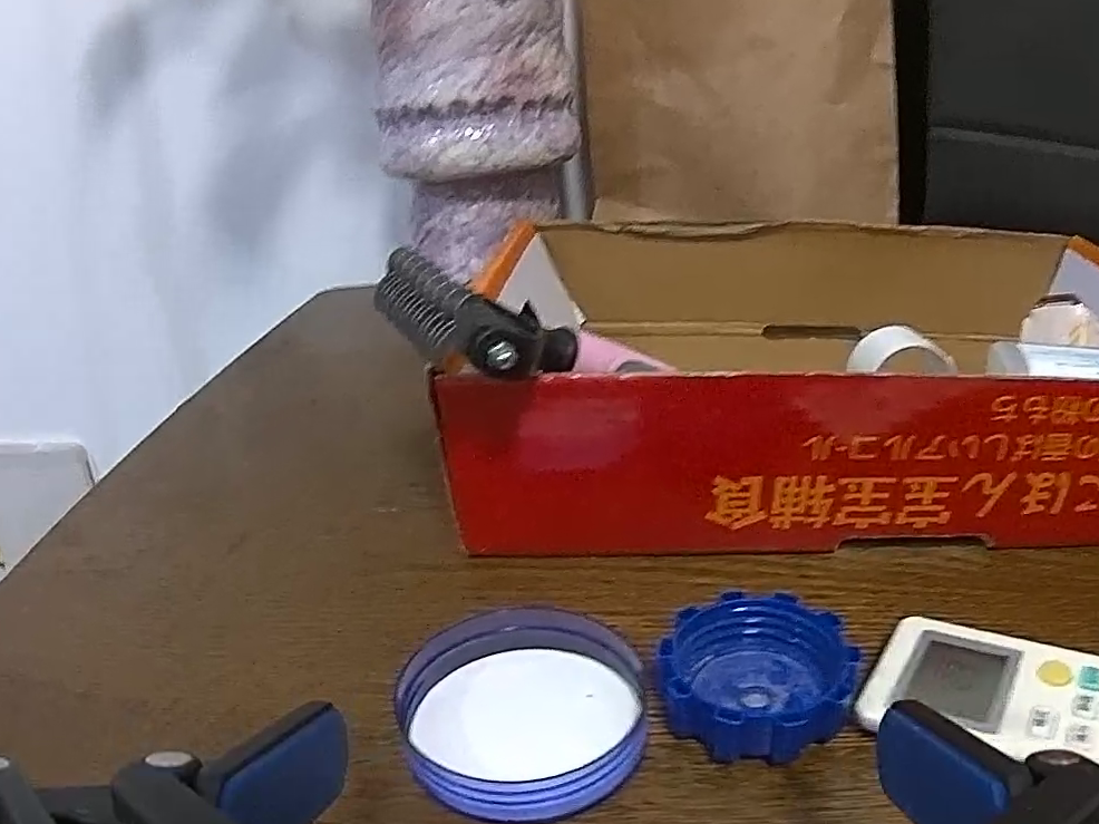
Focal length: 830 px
Jaw opening for the ridged blue cap at (751,672)? [cm] Roughly is fine. Close to 5 cm.
